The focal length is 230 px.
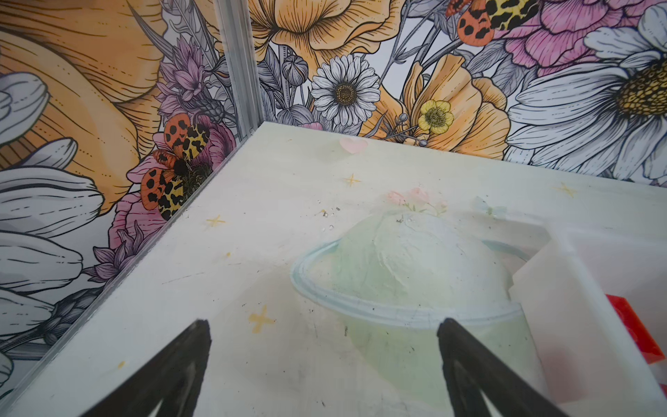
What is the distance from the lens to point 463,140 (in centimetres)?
43.3

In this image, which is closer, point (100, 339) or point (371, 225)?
point (100, 339)

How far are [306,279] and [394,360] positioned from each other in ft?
0.340

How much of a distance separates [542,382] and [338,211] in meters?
0.236

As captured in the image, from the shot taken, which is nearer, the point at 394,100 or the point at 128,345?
the point at 128,345

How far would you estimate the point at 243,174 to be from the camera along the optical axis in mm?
360

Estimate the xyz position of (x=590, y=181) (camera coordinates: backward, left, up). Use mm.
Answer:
(-371, -421, 28)

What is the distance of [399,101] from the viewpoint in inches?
16.59

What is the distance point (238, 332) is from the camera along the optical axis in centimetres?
21.0

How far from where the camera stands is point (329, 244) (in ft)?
0.911

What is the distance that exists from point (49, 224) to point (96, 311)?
0.087 metres

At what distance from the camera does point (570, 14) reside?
300 mm

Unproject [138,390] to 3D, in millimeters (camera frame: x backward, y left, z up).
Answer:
(-62, 50, -47)

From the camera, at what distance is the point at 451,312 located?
0.743 ft

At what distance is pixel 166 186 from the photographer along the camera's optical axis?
33.9 cm

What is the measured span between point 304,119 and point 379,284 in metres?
0.360
